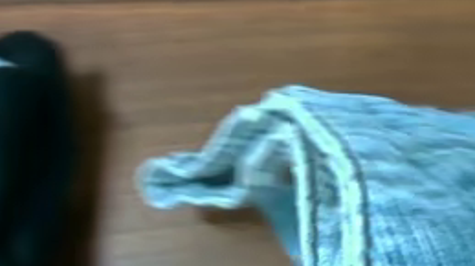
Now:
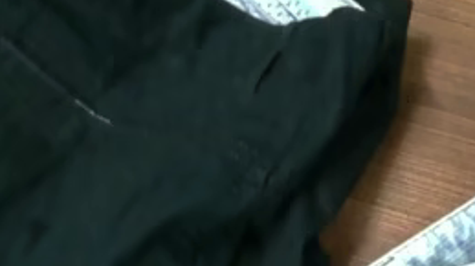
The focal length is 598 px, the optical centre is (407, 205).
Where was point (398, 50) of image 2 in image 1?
[57, 92]
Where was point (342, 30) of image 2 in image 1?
out of view
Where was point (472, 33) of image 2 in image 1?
[142, 50]
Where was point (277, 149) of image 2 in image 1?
out of view
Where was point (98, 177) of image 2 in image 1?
out of view
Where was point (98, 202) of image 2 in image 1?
out of view
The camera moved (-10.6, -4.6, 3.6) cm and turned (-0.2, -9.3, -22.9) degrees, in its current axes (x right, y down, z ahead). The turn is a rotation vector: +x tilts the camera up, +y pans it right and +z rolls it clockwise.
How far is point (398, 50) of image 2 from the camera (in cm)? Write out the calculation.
Match in image 1: (57, 92)
Lens distortion: small
Without the rotation = (57, 92) rotated by (0.2, 9.3, 22.9) degrees = (239, -3)
Shift in x = 239 − 398 = -159 px
Pixels from centre = 239 − 407 = -168 px
Depth = (focal length × move right − pixels from centre × move ahead) / shift = (598 × (-10.6) − (-168) × 3.6) / (-159) = (-6338.8 − (-604.8)) / (-159) = -5734 / (-159) = 36.1 cm
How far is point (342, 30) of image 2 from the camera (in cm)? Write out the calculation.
Match in image 1: out of view, so can't triangulate
Depth ≈ 31.2 cm
